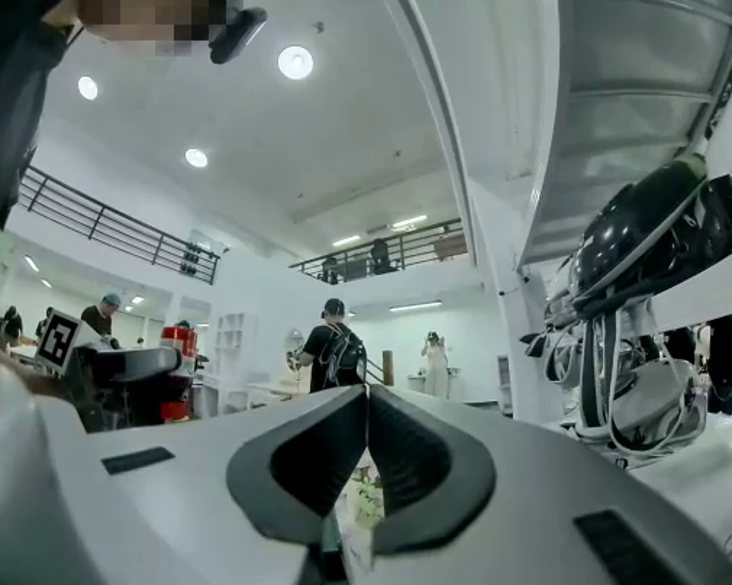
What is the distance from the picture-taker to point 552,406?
829 millimetres

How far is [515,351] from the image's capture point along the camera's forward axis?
1004 millimetres

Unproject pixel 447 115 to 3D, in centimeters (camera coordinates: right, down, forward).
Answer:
(55.9, -122.4, 119.6)

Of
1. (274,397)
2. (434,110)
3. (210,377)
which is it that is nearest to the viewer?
(434,110)

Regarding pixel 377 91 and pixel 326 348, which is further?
pixel 377 91

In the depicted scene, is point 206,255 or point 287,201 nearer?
point 206,255

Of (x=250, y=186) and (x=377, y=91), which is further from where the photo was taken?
(x=250, y=186)

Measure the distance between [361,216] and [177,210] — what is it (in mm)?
5511

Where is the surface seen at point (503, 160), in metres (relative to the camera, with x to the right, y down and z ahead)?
(1.049, -1.002, 1.333)

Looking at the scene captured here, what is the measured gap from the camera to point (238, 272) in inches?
167.18

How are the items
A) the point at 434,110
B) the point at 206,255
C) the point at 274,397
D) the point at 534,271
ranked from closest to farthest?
the point at 534,271
the point at 434,110
the point at 274,397
the point at 206,255

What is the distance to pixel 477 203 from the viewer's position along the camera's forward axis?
1345mm

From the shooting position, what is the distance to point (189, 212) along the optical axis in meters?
4.965

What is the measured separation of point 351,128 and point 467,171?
13.120ft

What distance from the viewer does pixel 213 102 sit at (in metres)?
3.024

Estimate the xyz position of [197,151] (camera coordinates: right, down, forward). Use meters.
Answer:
(-3.737, -3.061, 3.599)

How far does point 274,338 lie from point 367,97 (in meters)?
4.776

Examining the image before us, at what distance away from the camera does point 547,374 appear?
44.8 centimetres

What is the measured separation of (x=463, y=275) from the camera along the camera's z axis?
12.528ft

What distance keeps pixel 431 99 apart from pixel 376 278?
367.6 cm

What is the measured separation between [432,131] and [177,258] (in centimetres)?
685.4

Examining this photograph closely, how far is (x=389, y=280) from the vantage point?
14.771ft

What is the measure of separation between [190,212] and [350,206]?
15.506ft
